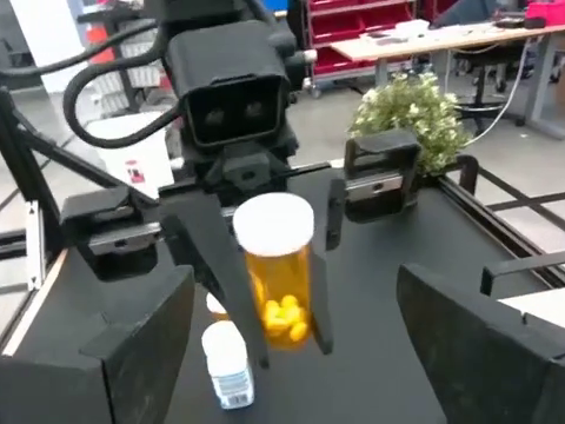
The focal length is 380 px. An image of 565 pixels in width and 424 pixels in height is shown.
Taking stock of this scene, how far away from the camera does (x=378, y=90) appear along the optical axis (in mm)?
612

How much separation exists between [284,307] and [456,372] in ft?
0.231

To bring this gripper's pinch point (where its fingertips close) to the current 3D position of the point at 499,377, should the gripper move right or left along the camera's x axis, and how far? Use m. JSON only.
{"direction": "right", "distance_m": 0.035}

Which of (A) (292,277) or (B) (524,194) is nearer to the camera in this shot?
(A) (292,277)

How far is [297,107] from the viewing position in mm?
4236

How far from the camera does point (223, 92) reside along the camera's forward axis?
15.4 cm

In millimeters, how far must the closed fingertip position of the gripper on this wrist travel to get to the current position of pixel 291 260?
16

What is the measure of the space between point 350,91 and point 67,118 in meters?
4.662

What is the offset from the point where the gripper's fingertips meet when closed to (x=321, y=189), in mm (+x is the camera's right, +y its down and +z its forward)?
(15, -30, 70)

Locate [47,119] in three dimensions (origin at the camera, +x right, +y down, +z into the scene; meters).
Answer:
(-2.410, -0.948, 3.733)

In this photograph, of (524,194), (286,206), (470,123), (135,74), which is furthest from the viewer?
(470,123)

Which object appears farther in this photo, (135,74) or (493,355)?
(135,74)

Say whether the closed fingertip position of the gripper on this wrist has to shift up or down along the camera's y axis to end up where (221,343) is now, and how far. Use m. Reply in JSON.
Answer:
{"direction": "down", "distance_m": 0.105}

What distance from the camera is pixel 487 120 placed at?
318.7cm

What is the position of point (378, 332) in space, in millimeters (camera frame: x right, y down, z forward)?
(112, 143, 457)

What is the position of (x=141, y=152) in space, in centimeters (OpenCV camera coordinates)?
(-83.8, -35.3, 221.1)

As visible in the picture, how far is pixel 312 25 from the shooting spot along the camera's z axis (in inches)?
166.81

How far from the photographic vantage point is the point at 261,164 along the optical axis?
180mm

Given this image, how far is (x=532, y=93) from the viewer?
120.26 inches

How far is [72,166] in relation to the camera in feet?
2.028

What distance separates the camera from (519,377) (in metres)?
0.065

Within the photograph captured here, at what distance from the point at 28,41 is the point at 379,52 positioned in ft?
12.581

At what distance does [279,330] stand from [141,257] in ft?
0.322

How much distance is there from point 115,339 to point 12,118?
26.02 inches

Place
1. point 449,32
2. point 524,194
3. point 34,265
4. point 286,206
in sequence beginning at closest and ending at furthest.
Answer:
1. point 286,206
2. point 34,265
3. point 524,194
4. point 449,32

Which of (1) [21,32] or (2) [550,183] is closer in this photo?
(2) [550,183]

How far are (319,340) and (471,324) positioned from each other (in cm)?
8.3
